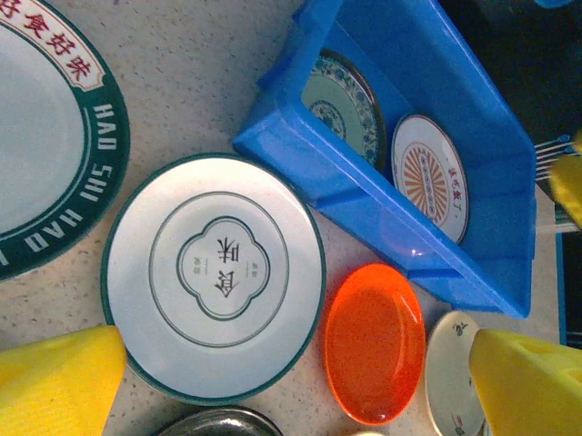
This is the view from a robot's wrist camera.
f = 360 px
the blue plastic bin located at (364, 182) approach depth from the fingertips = 16.9 cm
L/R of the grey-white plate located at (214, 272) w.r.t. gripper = Left
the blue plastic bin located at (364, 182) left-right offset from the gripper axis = 4.7 cm right
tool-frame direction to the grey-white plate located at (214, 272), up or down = Down
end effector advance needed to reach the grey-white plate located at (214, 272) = 14.8 cm
